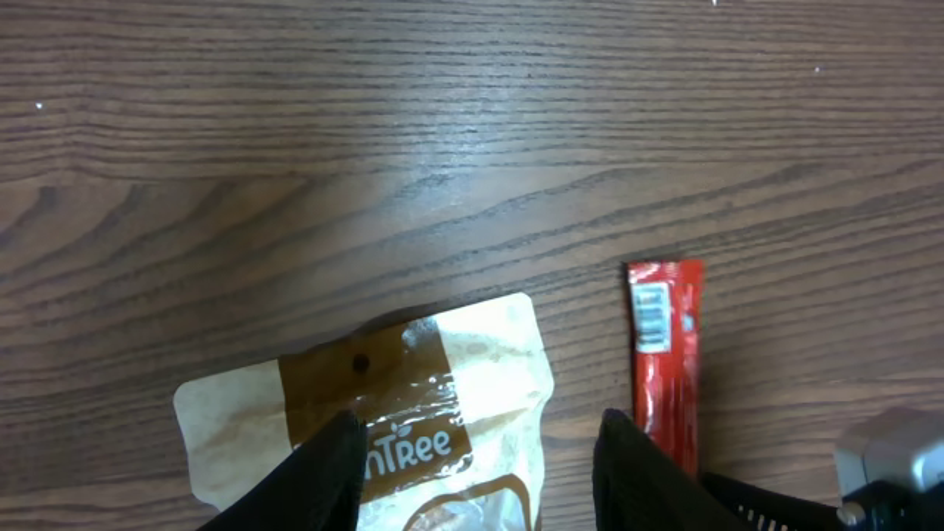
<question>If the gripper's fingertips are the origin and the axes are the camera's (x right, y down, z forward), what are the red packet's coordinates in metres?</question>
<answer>(0.090, -0.027, 0.129)</answer>
